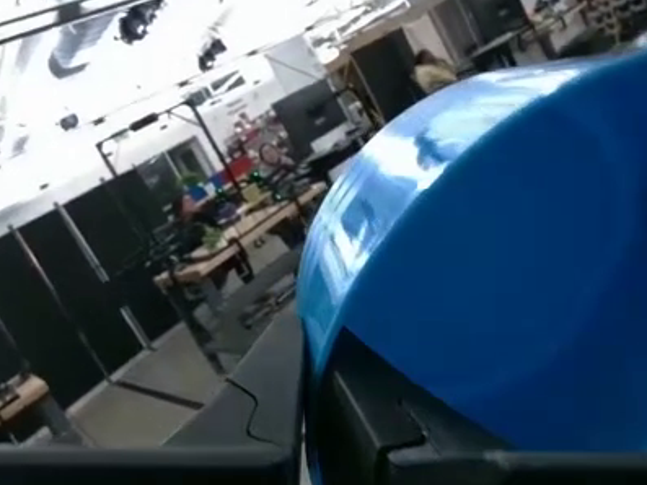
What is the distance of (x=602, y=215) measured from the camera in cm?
14.1

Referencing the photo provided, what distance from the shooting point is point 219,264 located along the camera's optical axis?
3370mm

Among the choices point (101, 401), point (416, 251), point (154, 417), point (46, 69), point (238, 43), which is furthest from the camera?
point (238, 43)

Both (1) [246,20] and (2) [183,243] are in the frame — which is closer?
(2) [183,243]

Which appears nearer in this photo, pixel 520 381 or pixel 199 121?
pixel 520 381

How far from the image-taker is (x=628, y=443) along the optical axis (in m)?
0.144

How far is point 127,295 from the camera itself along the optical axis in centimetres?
439.0

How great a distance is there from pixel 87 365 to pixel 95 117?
2034 millimetres

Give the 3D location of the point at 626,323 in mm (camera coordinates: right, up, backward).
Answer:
(80, -21, -148)

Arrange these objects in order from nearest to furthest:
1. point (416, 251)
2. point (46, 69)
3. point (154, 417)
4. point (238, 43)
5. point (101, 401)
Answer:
point (416, 251), point (154, 417), point (46, 69), point (101, 401), point (238, 43)

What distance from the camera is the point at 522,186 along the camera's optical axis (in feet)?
0.442

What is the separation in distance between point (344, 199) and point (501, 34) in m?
5.794

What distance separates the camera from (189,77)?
14.783 ft

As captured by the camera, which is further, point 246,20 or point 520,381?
point 246,20

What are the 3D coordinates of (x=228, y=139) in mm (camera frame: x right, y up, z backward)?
(-842, 911, -4605)

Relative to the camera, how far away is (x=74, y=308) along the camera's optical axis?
4.082 m

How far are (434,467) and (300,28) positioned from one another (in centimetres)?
526.8

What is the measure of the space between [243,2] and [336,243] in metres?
5.133

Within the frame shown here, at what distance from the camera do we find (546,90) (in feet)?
0.272

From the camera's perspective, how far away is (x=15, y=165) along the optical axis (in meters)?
3.881

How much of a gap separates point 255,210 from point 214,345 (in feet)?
3.357

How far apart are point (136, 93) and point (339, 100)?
1717mm

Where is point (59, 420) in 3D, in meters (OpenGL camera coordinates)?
(-1.285, -0.869, -2.417)
